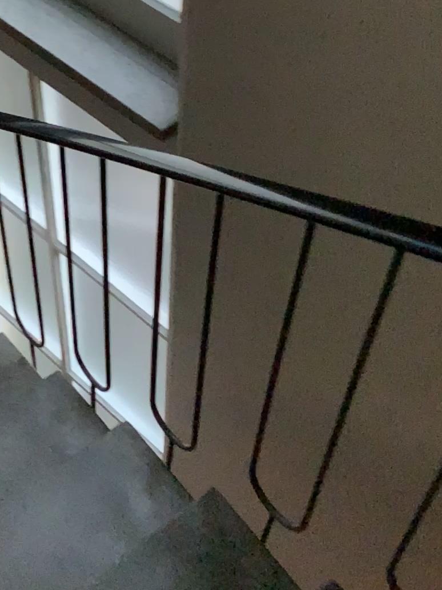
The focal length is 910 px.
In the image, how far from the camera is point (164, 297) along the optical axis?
2560 millimetres

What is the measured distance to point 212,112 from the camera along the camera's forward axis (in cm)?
178

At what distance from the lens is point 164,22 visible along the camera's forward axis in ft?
6.87

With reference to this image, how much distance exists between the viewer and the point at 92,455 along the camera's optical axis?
7.06 ft

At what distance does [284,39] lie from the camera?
1.54 metres

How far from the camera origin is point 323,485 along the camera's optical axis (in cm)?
231

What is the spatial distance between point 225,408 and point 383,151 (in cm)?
111

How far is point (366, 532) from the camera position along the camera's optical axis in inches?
90.6

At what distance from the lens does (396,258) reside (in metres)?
1.66

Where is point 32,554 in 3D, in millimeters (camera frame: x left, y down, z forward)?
(394, 538, 1922)

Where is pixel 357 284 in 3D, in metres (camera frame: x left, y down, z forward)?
(-0.27, -0.02, 1.83)

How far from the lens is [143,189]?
2259mm

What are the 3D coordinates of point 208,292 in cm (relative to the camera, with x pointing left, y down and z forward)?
(3, -1, 186)
